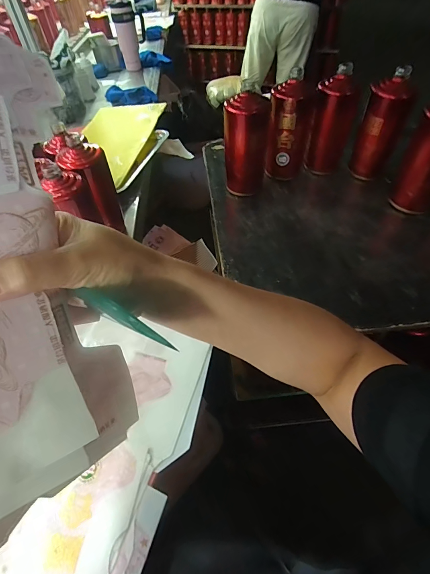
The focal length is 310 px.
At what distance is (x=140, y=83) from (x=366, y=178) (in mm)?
1063

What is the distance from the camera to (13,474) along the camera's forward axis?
0.175m

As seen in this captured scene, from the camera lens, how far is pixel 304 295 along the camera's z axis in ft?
1.565

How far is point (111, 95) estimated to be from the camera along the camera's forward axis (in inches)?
43.37

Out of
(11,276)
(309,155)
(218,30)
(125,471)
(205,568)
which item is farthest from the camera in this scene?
(218,30)

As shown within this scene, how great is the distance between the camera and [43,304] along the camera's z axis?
0.639 feet

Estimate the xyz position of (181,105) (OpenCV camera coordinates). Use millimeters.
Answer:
(-149, -805, 1370)

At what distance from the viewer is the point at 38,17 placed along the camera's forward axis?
135.1 cm

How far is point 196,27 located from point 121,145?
1607 mm

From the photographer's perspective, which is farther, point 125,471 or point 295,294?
point 295,294

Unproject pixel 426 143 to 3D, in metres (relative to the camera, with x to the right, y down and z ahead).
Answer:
(0.346, -0.234, 0.505)

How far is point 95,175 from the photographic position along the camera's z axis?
55.7 cm

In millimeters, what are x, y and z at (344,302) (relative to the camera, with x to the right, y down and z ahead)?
(195, 23, 466)

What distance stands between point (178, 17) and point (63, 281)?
2.340 meters

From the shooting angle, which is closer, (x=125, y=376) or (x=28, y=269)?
(x=28, y=269)

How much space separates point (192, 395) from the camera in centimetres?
41.8

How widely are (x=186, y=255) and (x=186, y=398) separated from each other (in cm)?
55.5

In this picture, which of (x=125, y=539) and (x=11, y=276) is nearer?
(x=11, y=276)

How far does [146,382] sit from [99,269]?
27.2 centimetres

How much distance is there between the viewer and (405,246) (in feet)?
1.735

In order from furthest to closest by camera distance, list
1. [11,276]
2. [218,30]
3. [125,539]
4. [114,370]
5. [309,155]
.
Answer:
1. [218,30]
2. [309,155]
3. [125,539]
4. [114,370]
5. [11,276]

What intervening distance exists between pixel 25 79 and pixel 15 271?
0.129 m

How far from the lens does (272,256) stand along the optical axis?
52.8cm
